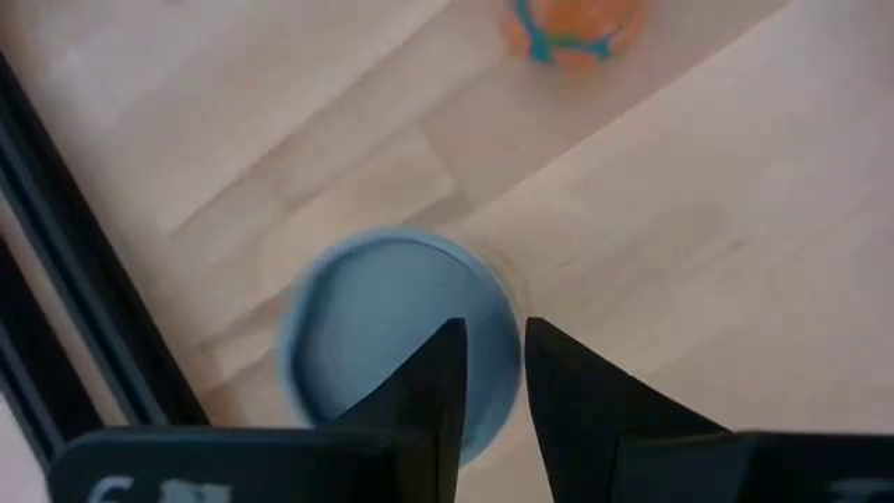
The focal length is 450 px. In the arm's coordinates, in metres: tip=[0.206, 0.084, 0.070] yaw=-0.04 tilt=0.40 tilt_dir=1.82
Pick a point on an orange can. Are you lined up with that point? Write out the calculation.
Orange can: at (573, 27)
Where the gripper would land: (493, 333)
Error right in the picture ≈ 0.030 m
Error up in the picture ≈ 0.115 m
Picture right, in the arm's axes = (cos(yaw), sin(yaw)) = (cos(-0.04), sin(-0.04)) = (0.999, -0.040)
Picture up, in the arm's axes = (-sin(yaw), cos(yaw)) = (0.040, 0.999)
Move = error right · picture right + error up · picture up = 0.030 · (0.999, -0.040) + 0.115 · (0.040, 0.999) = (0.035, 0.114) m
New position = tip + move = (0.206, 0.084) + (0.035, 0.114) = (0.241, 0.198) m
Length of the move = √(0.035² + 0.114²) = 0.119 m
Lined up (within 0.02 m)? 0.119 ≥ 0.02, so no
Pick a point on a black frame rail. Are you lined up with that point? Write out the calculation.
Black frame rail: at (88, 334)
Where the gripper would land: (493, 333)
Error right in the picture ≈ -0.186 m
Error up in the picture ≈ -0.013 m
Picture right, in the arm's axes = (cos(yaw), sin(yaw)) = (cos(-0.04), sin(-0.04)) = (0.999, -0.040)
Picture up, in the arm's axes = (-sin(yaw), cos(yaw)) = (0.040, 0.999)
Move = error right · picture right + error up · picture up = -0.186 · (0.999, -0.040) + (-0.013) · (0.040, 0.999) = (-0.186, -0.006) m
New position = tip + move = (0.206, 0.084) + (-0.186, -0.006) = (0.020, 0.078) m
Length of the move = √((-0.186)² + (-0.006)²) = 0.186 m
Lined up (within 0.02 m)? 0.186 ≥ 0.02, so no
